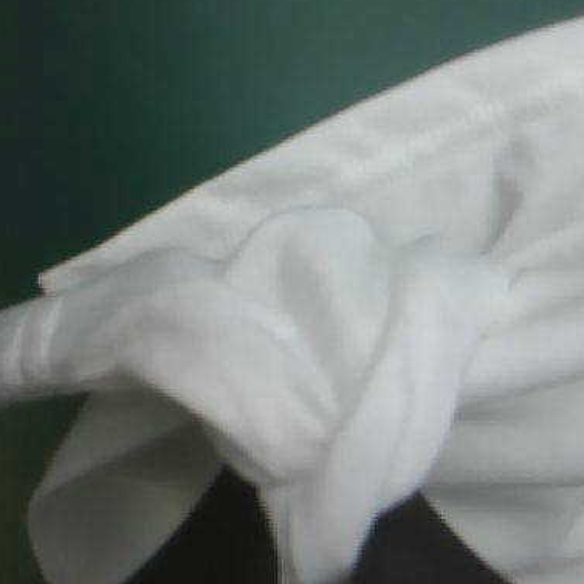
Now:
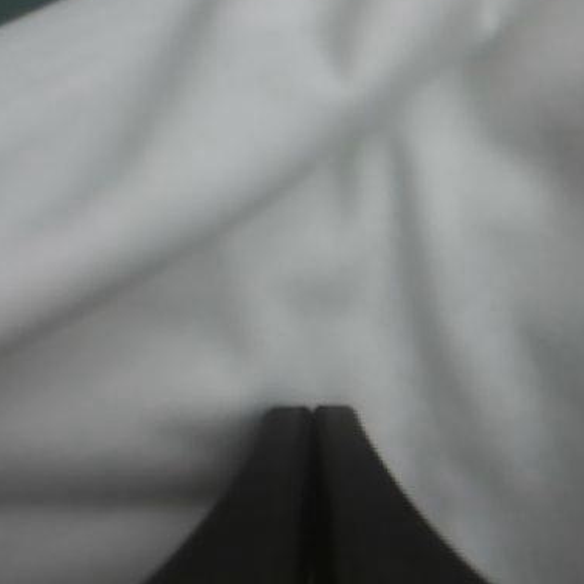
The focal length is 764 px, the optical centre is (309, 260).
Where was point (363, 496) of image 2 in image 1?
on the gripper
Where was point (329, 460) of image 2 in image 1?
on the gripper
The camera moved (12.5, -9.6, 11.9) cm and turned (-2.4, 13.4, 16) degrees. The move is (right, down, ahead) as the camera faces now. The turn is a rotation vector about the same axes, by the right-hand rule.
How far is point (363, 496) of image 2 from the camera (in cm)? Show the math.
Same point in image 1: it moves with the camera, so can't triangulate
Depth by eye ≈ 8.8 cm
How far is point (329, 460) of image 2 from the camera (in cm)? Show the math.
Same point in image 1: it moves with the camera, so can't triangulate
Depth by eye ≈ 9.7 cm
